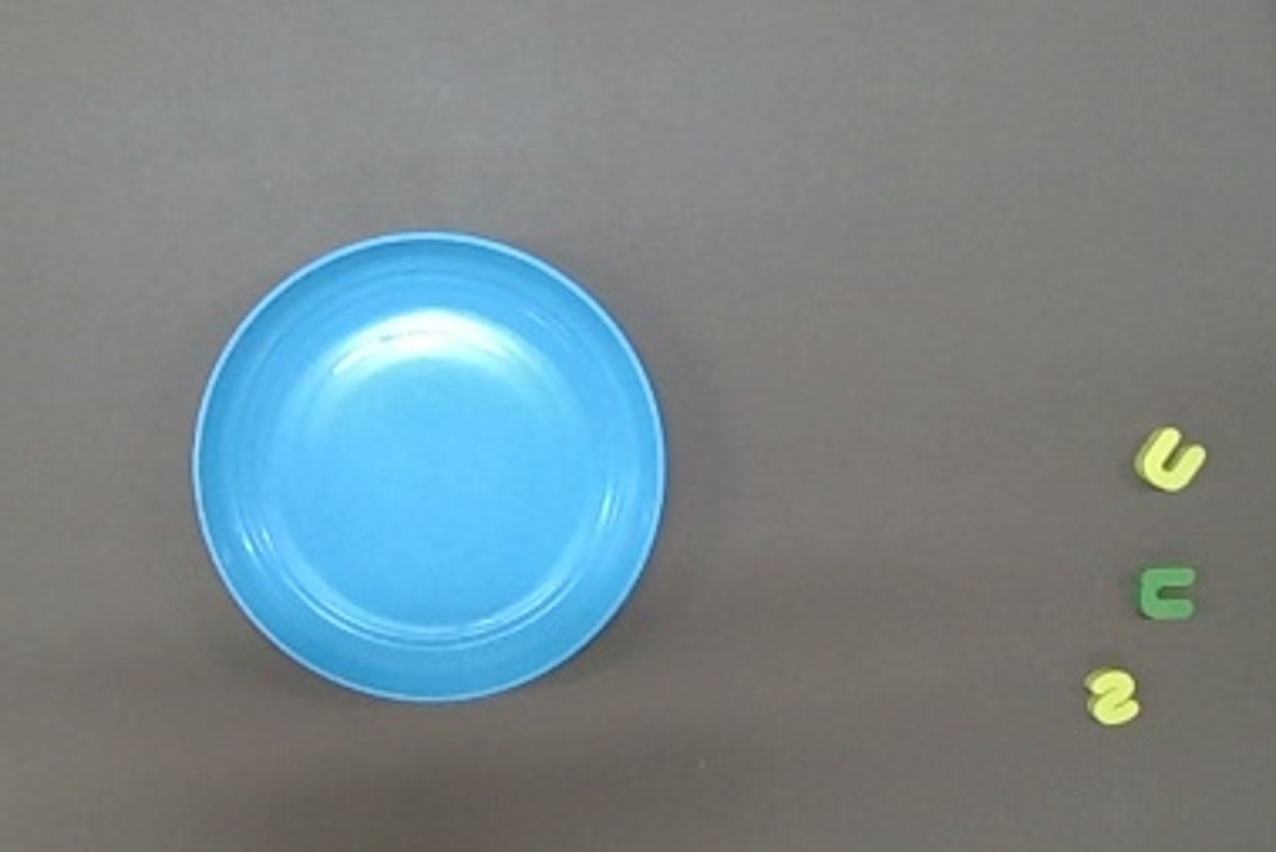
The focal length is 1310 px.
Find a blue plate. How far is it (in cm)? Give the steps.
Pixel: (429, 456)
Edge pixels: (196, 466), (664, 466)
Apparent size = 664 − 196 = 468 px
Real size ≈ 19.7 cm
Distance = focal length × real size ÷ apparent size = 1310 × 19.7 ÷ 468 = 55.1 cm
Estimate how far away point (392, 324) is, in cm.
55.8
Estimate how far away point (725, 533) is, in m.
0.58
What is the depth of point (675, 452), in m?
0.57
